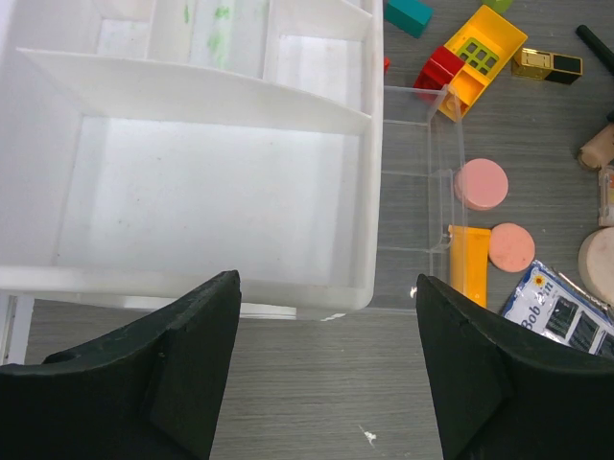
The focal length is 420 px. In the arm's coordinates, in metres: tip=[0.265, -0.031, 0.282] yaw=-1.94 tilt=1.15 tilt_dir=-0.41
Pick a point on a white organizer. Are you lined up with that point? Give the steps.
White organizer: at (165, 157)
Where the gripper would land, going straight down: (321, 293)
Gap right in the image ≈ -0.083 m
Gap up in the image ≈ 0.075 m
Image right, in the arm's axes = (cos(yaw), sin(yaw)) = (cos(-1.94), sin(-1.94)) = (-0.361, -0.933)
Image up, in the arm's axes = (-sin(yaw), cos(yaw)) = (0.933, -0.361)
Move = gap right × image right + gap up × image up = -0.083 × (-0.361, -0.933) + 0.075 × (0.933, -0.361) = (0.100, 0.050) m
Goal = tip + move = (0.265, -0.031) + (0.100, 0.050) = (0.365, 0.019) m
Distance to move = √(0.100² + 0.050²) = 0.112 m
Lined up (within 0.02 m)? 0.112 ≥ 0.02, so no
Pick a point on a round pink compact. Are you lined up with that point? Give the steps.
Round pink compact: at (482, 182)
Where the gripper would land, going straight down: (321, 293)
Gap right in the image ≈ 0.182 m
Gap up in the image ≈ 0.150 m
Image right, in the arm's axes = (cos(yaw), sin(yaw)) = (cos(-1.94), sin(-1.94)) = (-0.361, -0.933)
Image up, in the arm's axes = (-sin(yaw), cos(yaw)) = (0.933, -0.361)
Move = gap right × image right + gap up × image up = 0.182 × (-0.361, -0.933) + 0.150 × (0.933, -0.361) = (0.074, -0.224) m
Goal = tip + move = (0.265, -0.031) + (0.074, -0.224) = (0.339, -0.255) m
Distance to move = √(0.074² + (-0.224)²) = 0.236 m
Lined up (within 0.02 m)? 0.236 ≥ 0.02, so no
